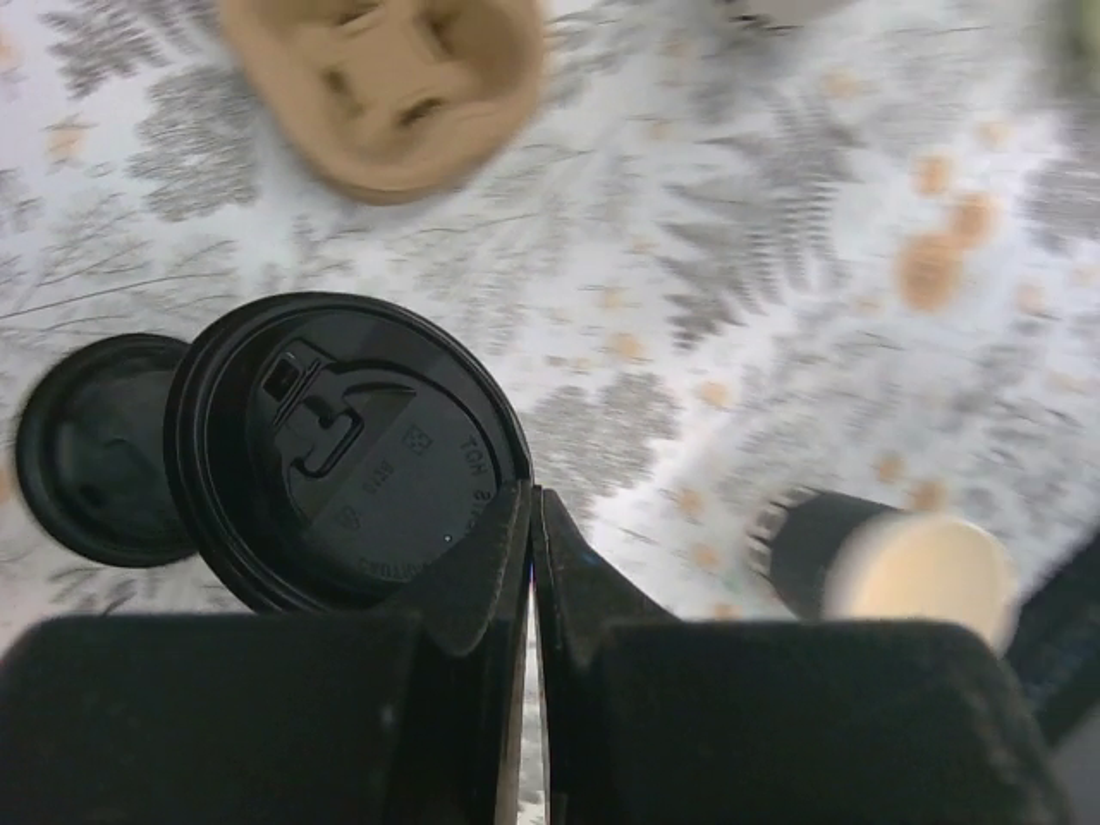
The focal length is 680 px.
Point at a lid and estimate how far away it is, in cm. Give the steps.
Location: (90, 439)
Edges: (99, 343), (106, 563)
Apparent span = √((106 − 99)² + (563 − 343)²) = 220 px
True span ≈ 8.5 cm
Distance from the camera = focal length × true span ÷ apparent span = 680 × 8.5 ÷ 220 = 26.3 cm
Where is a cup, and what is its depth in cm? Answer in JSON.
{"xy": [843, 557], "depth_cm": 29.9}
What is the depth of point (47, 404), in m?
0.25
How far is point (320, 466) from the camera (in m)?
0.17
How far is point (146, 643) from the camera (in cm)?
3.3
